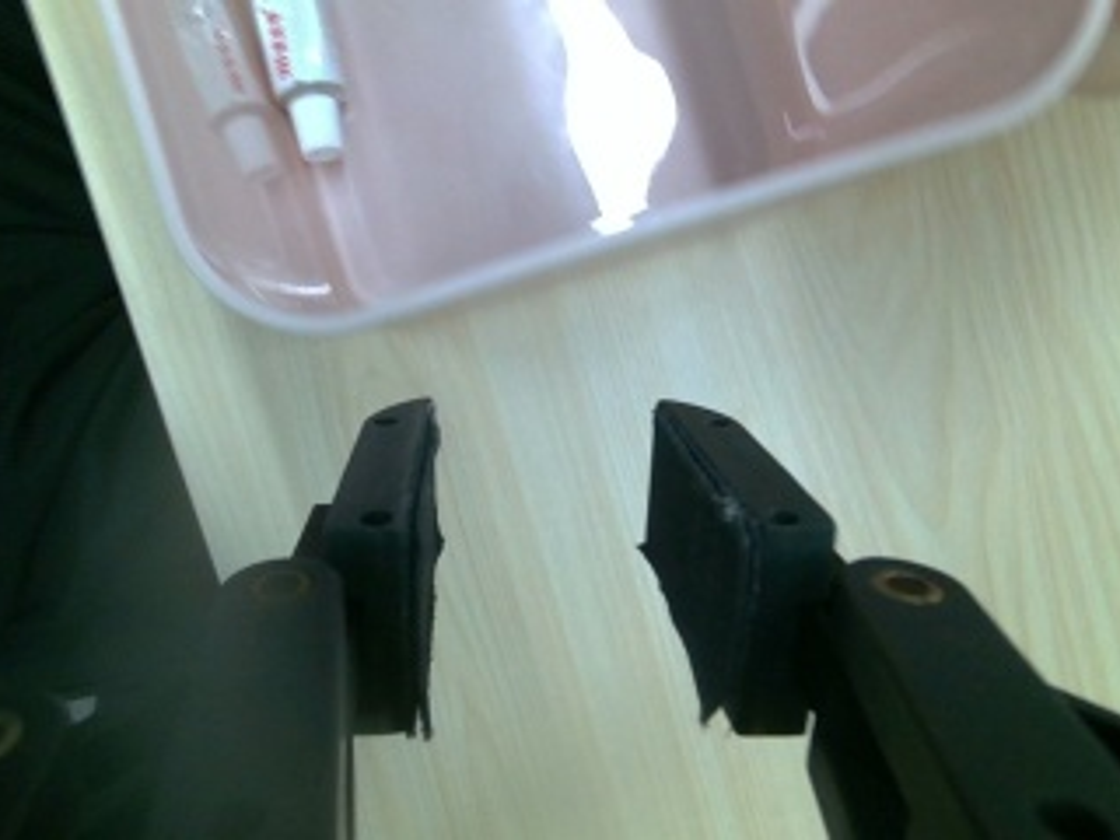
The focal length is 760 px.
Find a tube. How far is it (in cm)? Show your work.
Pixel: (302, 61)
Endpoints: (271, 86), (339, 69)
Apparent size = √((339 − 271)² + (86 − 69)²) = 70 px
Physical size ≈ 2.3 cm
Depth = focal length × physical size / apparent size = 760 × 2.3 / 70 = 25.0 cm
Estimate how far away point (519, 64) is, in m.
0.245
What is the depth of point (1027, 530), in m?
0.251
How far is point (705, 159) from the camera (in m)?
0.245
